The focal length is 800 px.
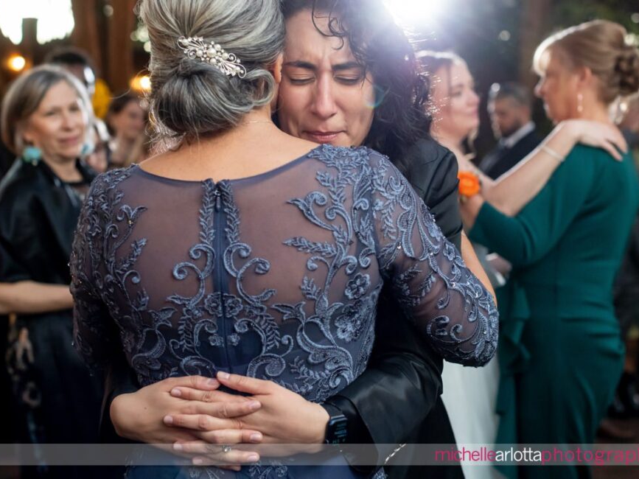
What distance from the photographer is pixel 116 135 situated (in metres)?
6.75

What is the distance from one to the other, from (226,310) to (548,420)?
2.22m

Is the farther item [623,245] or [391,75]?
[623,245]

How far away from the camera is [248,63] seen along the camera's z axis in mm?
1719

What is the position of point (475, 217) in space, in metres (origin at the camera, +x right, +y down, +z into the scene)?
(0.67, -0.10, 3.41)

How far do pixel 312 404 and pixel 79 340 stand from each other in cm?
69

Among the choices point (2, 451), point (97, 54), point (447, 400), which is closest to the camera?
point (447, 400)

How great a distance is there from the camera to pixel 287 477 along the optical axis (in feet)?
5.89

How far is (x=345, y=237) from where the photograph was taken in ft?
5.50

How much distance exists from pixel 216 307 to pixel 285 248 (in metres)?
0.19

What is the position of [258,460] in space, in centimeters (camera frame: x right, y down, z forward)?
(-13, 49, 175)

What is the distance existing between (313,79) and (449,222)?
0.55m

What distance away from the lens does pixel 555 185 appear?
11.3 ft

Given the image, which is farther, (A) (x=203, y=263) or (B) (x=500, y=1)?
(B) (x=500, y=1)

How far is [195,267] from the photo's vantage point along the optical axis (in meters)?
1.66

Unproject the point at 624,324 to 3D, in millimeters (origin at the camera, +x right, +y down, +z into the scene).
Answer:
(2350, 656, 6182)

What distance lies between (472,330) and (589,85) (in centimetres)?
219

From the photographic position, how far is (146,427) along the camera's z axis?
181 centimetres

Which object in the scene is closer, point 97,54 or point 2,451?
point 2,451

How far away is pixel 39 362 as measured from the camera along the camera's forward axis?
143 inches

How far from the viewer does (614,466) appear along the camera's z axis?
207 inches

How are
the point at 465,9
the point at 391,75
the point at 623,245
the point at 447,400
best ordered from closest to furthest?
the point at 391,75, the point at 447,400, the point at 623,245, the point at 465,9

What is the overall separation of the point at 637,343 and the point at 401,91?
6272mm
